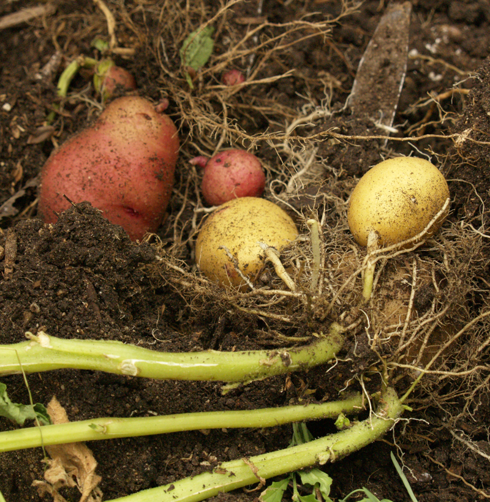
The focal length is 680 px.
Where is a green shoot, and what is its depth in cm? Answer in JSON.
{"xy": [68, 79], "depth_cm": 46.8}
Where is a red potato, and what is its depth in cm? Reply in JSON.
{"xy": [116, 167], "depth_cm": 41.8}
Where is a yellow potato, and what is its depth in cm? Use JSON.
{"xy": [241, 239], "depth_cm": 38.8}
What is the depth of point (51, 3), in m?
0.502
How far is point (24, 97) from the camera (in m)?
0.462
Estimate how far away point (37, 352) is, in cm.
31.5
